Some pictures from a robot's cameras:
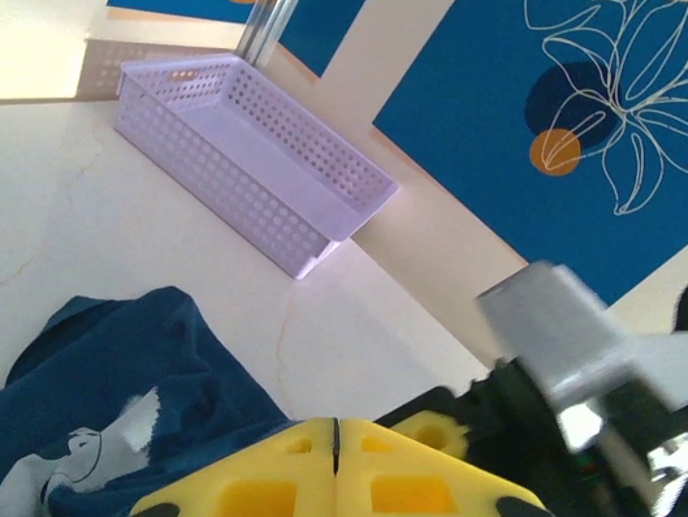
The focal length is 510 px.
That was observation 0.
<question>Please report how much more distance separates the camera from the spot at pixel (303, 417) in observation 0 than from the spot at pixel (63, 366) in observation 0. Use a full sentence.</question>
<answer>The depth of the spot at pixel (303, 417) in observation 0 exceeds that of the spot at pixel (63, 366) in observation 0 by 119mm.</answer>
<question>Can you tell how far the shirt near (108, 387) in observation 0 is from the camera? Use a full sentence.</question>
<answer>The range from the camera to the shirt near (108, 387) in observation 0 is 371mm.</answer>
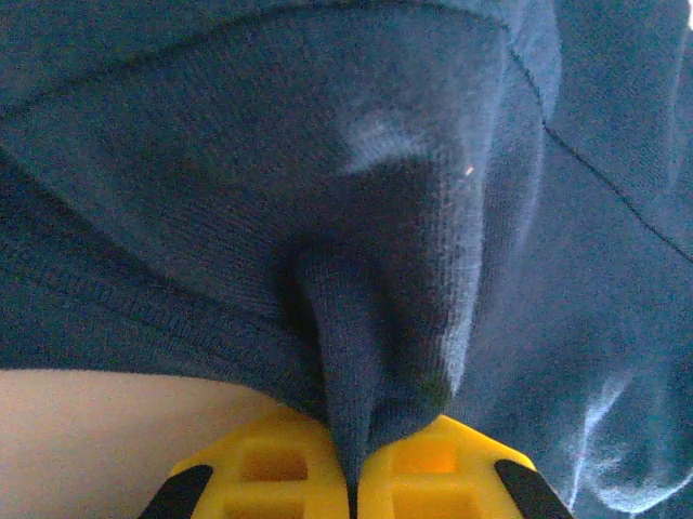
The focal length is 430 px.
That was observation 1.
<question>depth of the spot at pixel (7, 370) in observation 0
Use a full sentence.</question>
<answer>The camera sees the spot at pixel (7, 370) in observation 0 at a depth of 365mm.</answer>
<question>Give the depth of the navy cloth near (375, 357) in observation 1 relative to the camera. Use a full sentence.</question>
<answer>The estimated depth of the navy cloth near (375, 357) in observation 1 from the camera is 71mm.</answer>
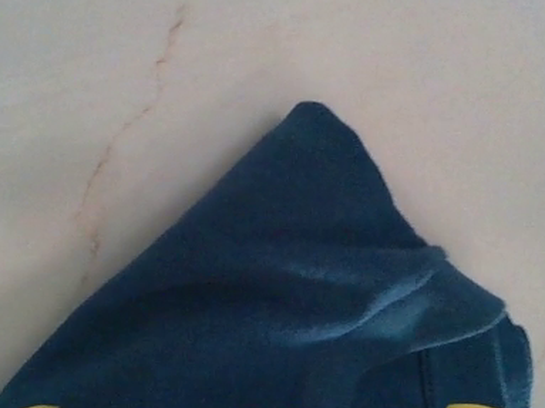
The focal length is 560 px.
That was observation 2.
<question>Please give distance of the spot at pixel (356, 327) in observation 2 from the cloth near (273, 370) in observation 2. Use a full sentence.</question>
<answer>distance from the spot at pixel (356, 327) in observation 2 to the cloth near (273, 370) in observation 2 is roughly 27mm</answer>
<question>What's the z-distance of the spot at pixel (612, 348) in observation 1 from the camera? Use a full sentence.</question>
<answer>The camera is separated from the spot at pixel (612, 348) in observation 1 by 124mm.</answer>
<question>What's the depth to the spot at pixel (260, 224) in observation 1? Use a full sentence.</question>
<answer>By my estimate, the spot at pixel (260, 224) in observation 1 is 67mm from the camera.</answer>
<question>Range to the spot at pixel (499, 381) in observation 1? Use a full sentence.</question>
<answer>The depth of the spot at pixel (499, 381) in observation 1 is 111mm.</answer>
